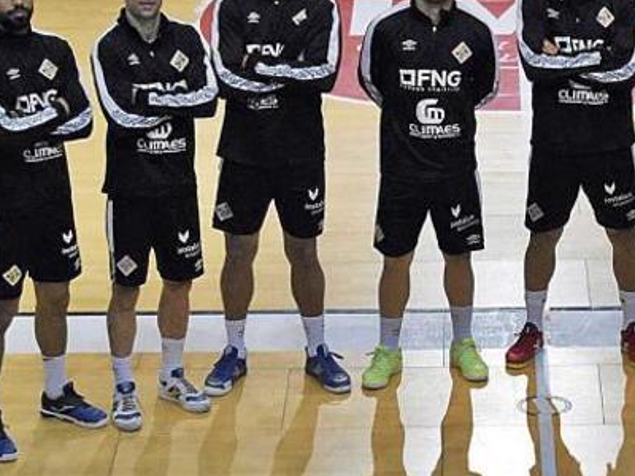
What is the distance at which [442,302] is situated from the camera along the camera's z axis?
9.11 metres

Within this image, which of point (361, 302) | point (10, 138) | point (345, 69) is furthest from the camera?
point (345, 69)

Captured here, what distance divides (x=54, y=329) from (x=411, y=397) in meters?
1.51

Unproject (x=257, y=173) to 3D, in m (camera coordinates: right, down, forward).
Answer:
(-0.25, -0.27, 8.18)

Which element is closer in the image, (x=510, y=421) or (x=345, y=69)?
(x=510, y=421)

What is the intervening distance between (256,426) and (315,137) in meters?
1.22

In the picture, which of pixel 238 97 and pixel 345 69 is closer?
pixel 238 97

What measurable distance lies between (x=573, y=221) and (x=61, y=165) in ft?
10.3

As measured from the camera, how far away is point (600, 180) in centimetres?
817

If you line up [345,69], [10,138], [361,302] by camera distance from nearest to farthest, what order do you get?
[10,138]
[361,302]
[345,69]

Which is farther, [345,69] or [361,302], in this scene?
[345,69]

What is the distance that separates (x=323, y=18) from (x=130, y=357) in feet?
5.32

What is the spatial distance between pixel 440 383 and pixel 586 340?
74 centimetres

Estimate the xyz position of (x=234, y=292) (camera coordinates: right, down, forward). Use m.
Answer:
(-0.36, 0.23, 8.43)

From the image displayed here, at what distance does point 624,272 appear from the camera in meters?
8.43

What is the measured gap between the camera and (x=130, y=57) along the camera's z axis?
783cm

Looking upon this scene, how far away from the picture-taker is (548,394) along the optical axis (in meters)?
8.22

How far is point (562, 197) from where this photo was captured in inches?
325

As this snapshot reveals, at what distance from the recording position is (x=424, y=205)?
819 centimetres

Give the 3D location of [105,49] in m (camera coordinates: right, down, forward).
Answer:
(-0.84, -0.74, 7.86)

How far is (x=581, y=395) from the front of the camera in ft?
26.9

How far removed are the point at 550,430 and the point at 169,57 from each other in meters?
2.14

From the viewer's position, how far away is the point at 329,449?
310 inches
